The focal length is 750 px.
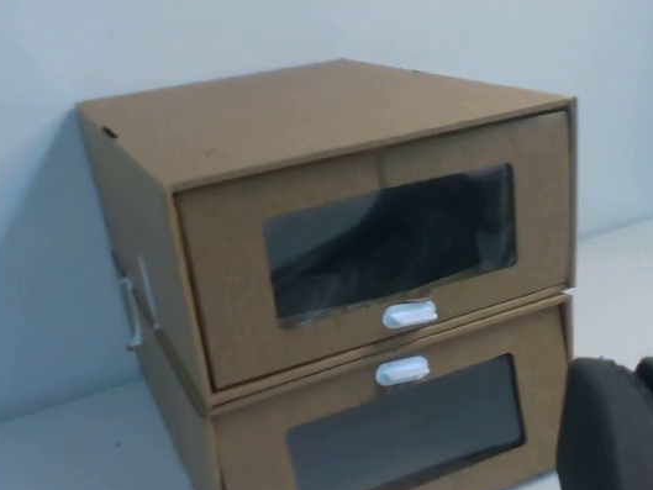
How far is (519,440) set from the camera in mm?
545

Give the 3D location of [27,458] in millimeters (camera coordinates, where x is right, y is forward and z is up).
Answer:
(-258, 651, -185)

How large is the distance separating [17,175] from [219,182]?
1.074 feet

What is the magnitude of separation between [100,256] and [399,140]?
0.37 m

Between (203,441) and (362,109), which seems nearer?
(203,441)

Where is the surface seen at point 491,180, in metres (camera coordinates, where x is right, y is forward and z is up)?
(0.105, 0.477, 0.041)

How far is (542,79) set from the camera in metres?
0.85

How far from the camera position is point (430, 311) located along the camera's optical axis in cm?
47.3

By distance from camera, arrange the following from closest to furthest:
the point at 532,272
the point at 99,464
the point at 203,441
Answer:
the point at 203,441
the point at 532,272
the point at 99,464

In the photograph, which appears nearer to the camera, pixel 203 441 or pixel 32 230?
pixel 203 441

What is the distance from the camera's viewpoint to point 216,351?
16.86 inches

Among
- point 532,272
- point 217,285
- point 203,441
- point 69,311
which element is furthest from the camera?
point 69,311

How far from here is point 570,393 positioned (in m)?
0.11

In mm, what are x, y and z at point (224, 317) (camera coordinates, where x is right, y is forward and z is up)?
(-58, 425, -41)

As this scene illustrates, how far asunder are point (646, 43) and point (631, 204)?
7.99 inches

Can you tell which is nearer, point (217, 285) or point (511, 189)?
point (217, 285)

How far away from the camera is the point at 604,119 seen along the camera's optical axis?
0.91 m

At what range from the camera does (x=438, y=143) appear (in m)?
0.45

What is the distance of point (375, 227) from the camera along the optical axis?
0.46 m

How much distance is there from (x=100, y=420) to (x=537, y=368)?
1.316ft

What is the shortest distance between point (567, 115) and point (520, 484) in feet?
0.89

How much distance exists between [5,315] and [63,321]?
50 mm

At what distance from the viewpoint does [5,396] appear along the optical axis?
0.71 meters
